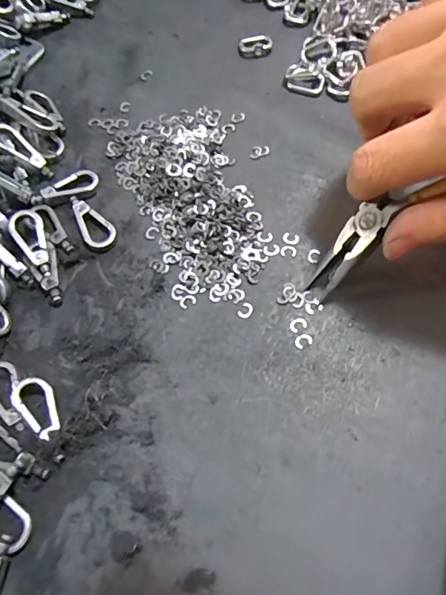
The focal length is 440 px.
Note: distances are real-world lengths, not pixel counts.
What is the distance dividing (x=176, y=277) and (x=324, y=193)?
93 millimetres

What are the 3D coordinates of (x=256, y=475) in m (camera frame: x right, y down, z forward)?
(0.013, 0.072, 0.179)

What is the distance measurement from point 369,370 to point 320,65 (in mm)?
191

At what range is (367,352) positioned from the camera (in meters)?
0.201

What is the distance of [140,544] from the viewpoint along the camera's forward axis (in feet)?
0.553

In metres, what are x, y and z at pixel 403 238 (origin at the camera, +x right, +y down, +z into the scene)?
(0.074, -0.024, 0.183)

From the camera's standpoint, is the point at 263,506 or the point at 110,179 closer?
the point at 263,506

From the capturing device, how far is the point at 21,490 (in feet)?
0.581

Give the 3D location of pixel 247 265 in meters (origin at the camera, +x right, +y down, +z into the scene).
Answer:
(0.012, -0.016, 0.220)

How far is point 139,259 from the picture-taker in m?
0.225

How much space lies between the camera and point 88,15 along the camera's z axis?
313mm

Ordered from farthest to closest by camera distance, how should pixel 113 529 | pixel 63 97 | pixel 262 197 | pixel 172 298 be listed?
pixel 63 97
pixel 262 197
pixel 172 298
pixel 113 529

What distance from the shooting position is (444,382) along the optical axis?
0.637 feet

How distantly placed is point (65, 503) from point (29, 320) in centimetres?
8.5

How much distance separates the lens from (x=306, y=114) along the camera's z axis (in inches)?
10.33

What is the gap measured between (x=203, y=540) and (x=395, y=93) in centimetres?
18.2

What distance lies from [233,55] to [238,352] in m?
0.204

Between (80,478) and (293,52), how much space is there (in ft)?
0.895

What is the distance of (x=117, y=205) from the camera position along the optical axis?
0.241 metres

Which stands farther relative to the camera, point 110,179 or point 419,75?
point 110,179

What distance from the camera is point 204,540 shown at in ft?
0.557

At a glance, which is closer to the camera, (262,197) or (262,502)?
(262,502)

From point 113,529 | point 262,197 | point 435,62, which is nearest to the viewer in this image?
point 435,62
